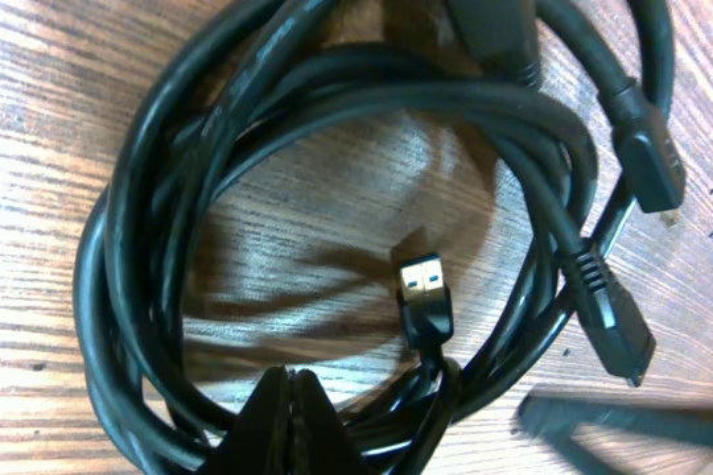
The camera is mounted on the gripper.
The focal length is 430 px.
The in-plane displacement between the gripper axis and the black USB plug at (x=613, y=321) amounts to 8.1 centimeters to the right and 0.6 centimeters up.
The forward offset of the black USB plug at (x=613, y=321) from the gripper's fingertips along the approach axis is 1.7 centimeters.
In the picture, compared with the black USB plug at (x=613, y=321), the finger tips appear lower.
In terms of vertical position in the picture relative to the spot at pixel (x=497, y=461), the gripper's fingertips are further up.
